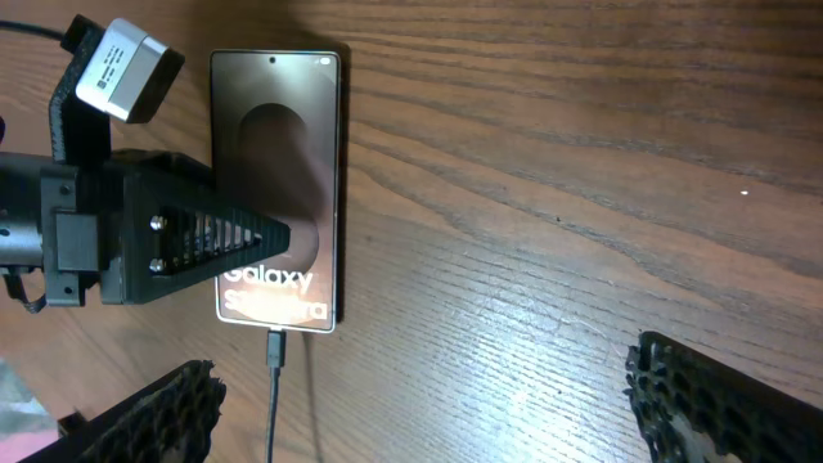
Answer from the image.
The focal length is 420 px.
How far should the hand move laterally to line up with the phone at <275, 88> (centimeters)? left by 7.6
My camera shows the phone at <275, 88>; should I move up or down in this frame to point straight at it? up
How far does the hand have to reach forward to get level with the phone at <275, 88> (centimeters)? Digits only. 17.5
